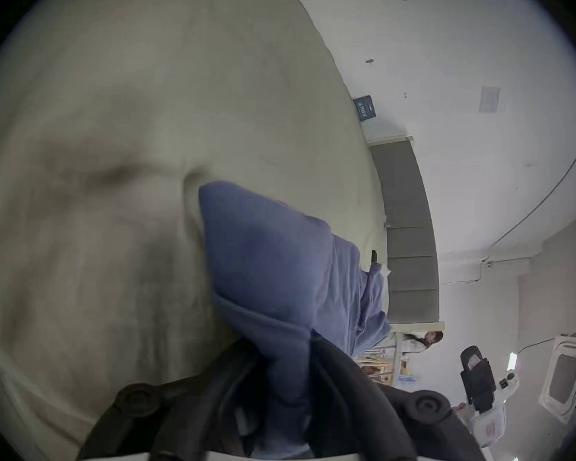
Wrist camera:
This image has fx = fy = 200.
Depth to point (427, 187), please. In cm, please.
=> Point (427, 187) sits about 160.6 centimetres away.
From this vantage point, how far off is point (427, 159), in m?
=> I'd estimate 1.280 metres.
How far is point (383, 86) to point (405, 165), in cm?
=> Roughly 49.5 centimetres.
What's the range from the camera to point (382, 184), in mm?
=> Roughly 1046 millimetres.
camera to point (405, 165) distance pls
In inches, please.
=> 40.2 inches or so.
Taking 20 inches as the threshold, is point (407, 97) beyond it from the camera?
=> yes
